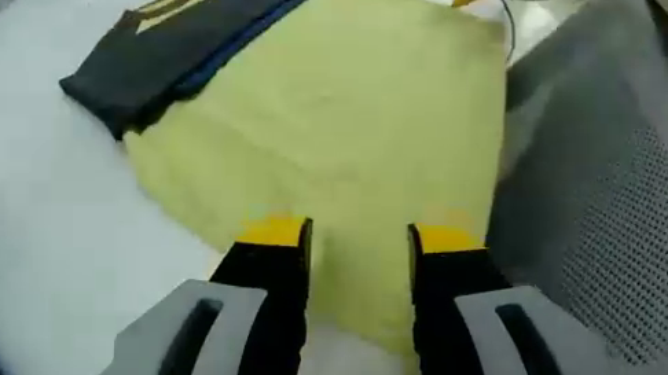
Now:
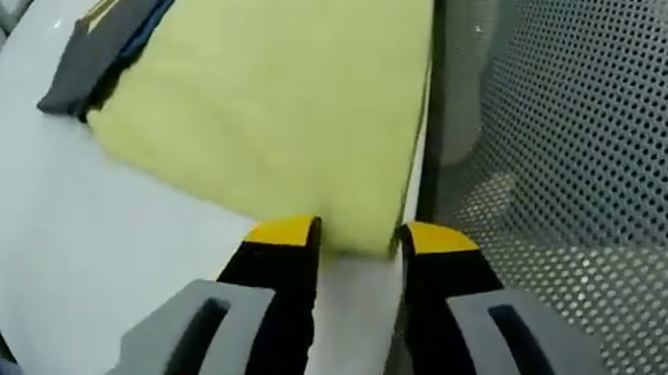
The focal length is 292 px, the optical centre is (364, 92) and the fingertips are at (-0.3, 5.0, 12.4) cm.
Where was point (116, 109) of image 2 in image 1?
[159, 140]
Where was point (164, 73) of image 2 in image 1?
[221, 122]
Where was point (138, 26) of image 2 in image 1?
[201, 59]
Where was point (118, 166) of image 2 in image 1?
[148, 203]
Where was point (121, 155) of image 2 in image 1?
[155, 195]
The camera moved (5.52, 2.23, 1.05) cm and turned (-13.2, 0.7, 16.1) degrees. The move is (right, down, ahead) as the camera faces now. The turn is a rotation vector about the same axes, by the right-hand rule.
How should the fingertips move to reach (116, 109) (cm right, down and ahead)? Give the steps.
Same point in image 1: (159, 140)
Lens distortion: too large to triangulate
Depth ≈ 16.8 cm
Right of the camera ≈ -19.6 cm
Down from the camera ≈ 1.3 cm
From the fingertips = (right, down, depth) - fingertips = (-19.6, 1.3, 16.8) - (-0.3, 5.0, 12.4) = (-19.3, -3.7, 4.4) cm
Between the fingers? no
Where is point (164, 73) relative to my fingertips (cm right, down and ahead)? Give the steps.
Same point in image 1: (221, 122)
Lens distortion: too large to triangulate
Depth ≈ 18.5 cm
Right of the camera ≈ -15.3 cm
Down from the camera ≈ -1.5 cm
From the fingertips = (right, down, depth) - fingertips = (-15.3, -1.5, 18.5) - (-0.3, 5.0, 12.4) = (-15.0, -6.5, 6.1) cm
Between the fingers? no
